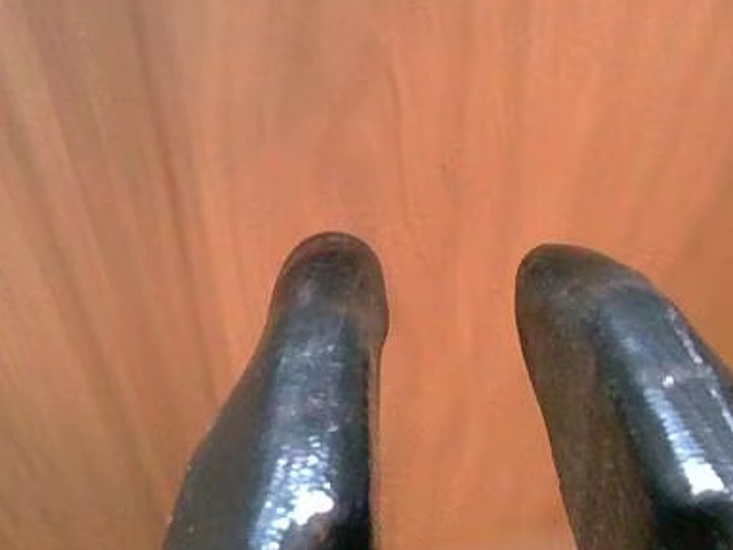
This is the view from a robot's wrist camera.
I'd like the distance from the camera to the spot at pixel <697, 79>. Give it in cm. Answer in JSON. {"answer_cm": 24.6}
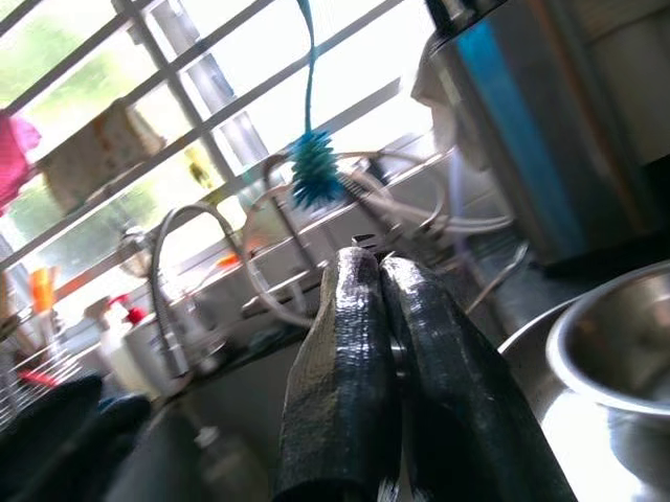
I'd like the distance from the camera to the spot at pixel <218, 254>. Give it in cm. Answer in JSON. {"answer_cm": 77.3}
